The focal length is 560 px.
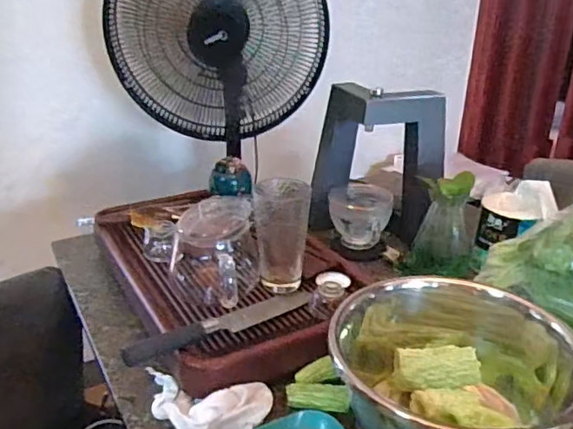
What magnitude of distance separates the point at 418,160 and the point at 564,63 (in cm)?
111.3

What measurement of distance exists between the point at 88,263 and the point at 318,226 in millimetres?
403

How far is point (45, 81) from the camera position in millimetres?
1397

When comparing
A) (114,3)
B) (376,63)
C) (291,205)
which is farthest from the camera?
(376,63)

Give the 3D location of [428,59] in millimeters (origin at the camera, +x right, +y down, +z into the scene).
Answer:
(477, -522, 1924)

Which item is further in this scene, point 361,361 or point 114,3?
point 114,3

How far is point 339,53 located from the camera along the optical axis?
5.722ft

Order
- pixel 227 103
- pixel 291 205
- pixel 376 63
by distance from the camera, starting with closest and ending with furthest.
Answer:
pixel 291 205 → pixel 227 103 → pixel 376 63

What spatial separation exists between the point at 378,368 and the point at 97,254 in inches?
20.06

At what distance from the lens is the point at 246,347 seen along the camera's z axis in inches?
26.16

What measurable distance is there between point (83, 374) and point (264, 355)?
0.504 metres

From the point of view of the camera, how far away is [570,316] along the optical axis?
0.648m

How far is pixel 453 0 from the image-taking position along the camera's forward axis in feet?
6.064

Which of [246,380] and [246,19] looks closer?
[246,380]

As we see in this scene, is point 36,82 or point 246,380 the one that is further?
point 36,82

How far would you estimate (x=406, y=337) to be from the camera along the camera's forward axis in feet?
2.463

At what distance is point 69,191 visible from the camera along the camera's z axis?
4.940 ft

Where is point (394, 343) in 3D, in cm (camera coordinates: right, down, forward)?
(14.3, 17.3, 74.5)

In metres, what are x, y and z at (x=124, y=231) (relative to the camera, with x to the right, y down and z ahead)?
(-0.267, 0.029, 0.923)

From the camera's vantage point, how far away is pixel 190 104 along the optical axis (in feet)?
4.164

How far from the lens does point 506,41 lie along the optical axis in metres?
1.887

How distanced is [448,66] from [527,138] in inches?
14.27

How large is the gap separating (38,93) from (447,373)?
1211 mm
